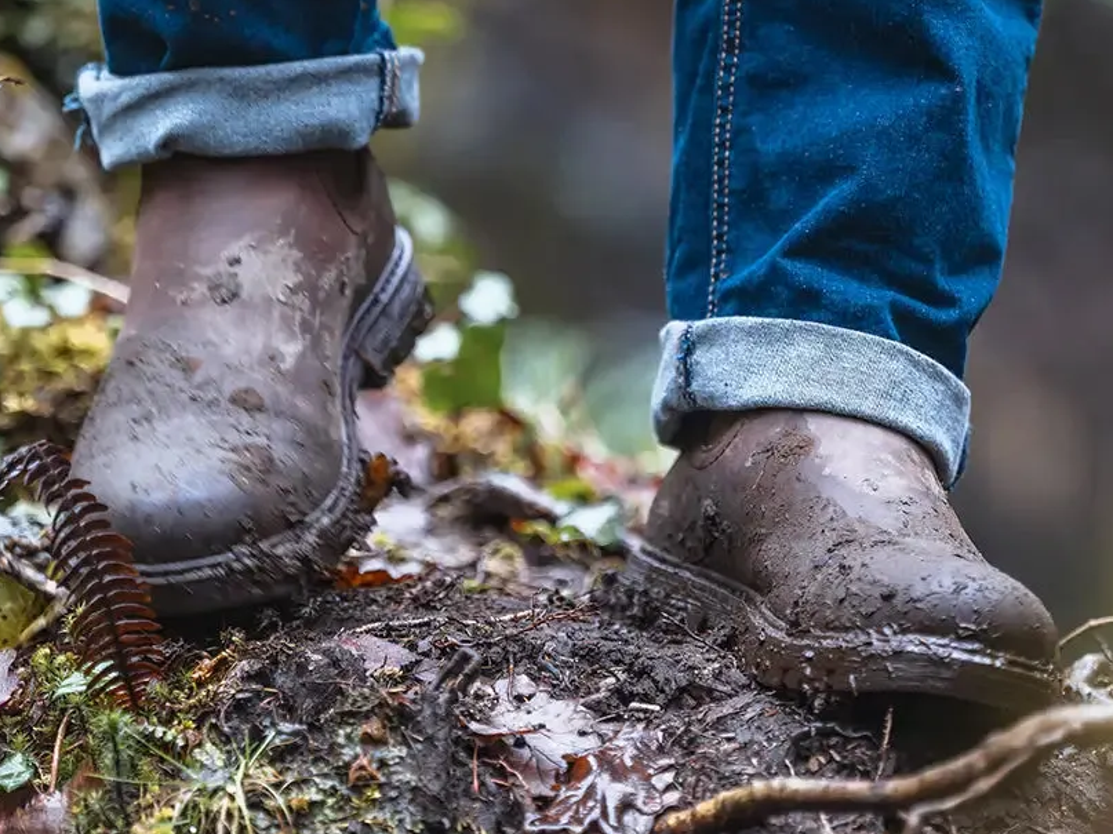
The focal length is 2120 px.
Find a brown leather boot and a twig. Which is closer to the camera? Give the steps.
Brown leather boot: at (247, 370), depth ≈ 116.0 cm
Twig: at (964, 764), depth ≈ 86.3 cm
Comparison: 86.3 < 116.0
Closer: twig
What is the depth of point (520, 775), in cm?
102.6
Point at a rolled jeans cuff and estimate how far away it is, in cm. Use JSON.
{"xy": [247, 106], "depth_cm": 118.6}
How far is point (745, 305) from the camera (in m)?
1.16
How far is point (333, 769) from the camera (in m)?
1.02
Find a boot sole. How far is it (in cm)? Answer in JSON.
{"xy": [835, 649], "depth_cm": 104.9}
